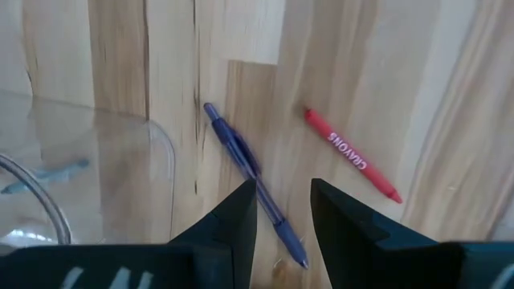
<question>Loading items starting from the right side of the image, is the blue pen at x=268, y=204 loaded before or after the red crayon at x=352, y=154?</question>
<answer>After</answer>
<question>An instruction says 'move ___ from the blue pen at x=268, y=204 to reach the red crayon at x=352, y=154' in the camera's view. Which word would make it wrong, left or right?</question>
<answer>Left</answer>
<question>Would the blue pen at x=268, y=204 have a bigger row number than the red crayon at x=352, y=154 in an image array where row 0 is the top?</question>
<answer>Yes</answer>
